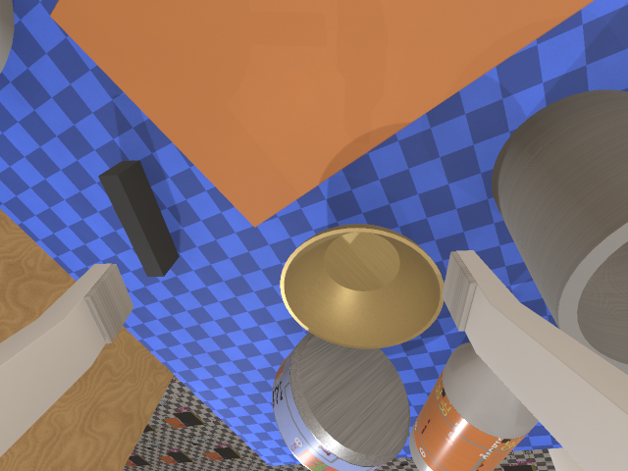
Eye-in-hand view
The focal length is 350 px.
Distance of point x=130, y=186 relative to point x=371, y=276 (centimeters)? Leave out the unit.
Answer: 14.5
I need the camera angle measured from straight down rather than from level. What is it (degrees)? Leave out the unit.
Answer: 35
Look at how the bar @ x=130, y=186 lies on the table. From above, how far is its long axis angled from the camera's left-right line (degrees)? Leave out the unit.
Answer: 83
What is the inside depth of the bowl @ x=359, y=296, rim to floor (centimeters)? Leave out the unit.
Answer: 2.8
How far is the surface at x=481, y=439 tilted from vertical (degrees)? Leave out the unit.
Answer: 75
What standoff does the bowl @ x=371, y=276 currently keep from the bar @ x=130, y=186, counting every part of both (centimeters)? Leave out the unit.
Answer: 8.1
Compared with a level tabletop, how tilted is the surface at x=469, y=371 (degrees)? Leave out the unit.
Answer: 76
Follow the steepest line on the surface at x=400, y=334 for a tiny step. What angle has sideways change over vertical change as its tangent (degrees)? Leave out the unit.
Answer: 20
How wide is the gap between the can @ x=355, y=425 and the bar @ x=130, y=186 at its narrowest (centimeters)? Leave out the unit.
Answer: 9.3
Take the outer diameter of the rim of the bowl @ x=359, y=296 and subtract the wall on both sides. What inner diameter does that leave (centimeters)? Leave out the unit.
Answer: 8.1
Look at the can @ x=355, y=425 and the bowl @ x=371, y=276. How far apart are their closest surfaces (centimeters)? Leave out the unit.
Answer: 1.4
